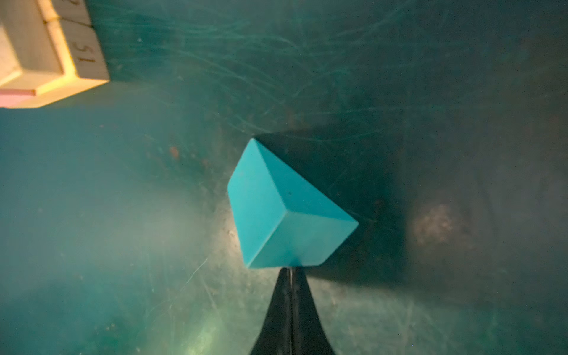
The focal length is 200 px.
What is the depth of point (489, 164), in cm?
6.6
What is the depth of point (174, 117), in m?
0.100
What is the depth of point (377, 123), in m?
0.073
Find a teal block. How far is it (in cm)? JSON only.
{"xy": [293, 226], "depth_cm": 6.6}
